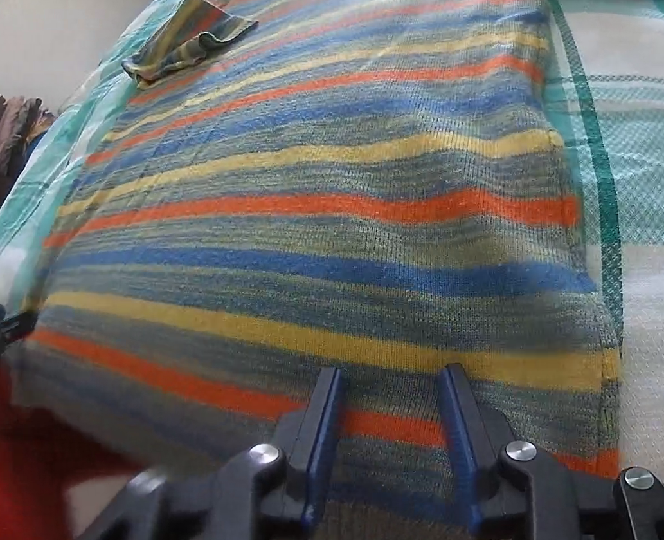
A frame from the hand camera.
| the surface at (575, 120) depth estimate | 0.128 m |
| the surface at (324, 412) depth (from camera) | 0.093 m |
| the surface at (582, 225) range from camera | 0.106 m |
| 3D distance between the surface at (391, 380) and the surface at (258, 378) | 0.044 m |
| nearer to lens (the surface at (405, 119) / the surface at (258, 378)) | The surface at (258, 378) |
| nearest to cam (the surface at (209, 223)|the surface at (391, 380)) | The surface at (391, 380) |
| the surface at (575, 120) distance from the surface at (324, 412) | 0.141 m |
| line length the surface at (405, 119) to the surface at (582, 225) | 0.080 m |
